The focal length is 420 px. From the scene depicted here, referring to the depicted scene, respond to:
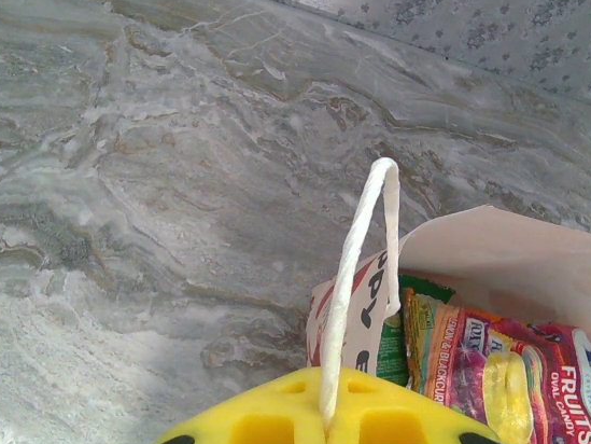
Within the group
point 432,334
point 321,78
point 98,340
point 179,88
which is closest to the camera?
point 432,334

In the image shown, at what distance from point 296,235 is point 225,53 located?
23.1 cm

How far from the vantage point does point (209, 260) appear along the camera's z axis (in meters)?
0.395

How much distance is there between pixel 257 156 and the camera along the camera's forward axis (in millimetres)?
451

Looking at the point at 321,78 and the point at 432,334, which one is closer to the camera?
the point at 432,334

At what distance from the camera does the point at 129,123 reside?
1.395ft

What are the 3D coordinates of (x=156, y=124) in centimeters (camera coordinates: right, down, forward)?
(-13.9, -9.8, 43.3)

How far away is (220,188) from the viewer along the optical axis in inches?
16.77

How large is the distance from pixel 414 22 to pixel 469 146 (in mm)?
191

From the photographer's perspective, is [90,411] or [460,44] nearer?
[90,411]

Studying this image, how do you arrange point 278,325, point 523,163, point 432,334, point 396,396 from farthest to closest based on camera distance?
point 523,163 > point 278,325 > point 432,334 > point 396,396

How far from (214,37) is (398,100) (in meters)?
0.238

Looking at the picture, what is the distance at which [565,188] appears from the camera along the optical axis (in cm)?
57.2

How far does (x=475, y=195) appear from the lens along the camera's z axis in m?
0.520

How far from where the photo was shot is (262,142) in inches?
18.09

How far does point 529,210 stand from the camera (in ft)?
1.757

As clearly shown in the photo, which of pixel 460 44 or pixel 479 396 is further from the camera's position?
pixel 460 44

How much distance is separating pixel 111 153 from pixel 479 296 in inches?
13.68

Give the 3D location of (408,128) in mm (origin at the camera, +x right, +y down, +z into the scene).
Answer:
(143, -118, 529)

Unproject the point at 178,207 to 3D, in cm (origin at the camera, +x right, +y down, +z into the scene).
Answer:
(-11.1, -1.4, 40.6)

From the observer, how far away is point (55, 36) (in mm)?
439

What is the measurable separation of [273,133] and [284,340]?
0.222 meters

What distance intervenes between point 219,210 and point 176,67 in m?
0.173
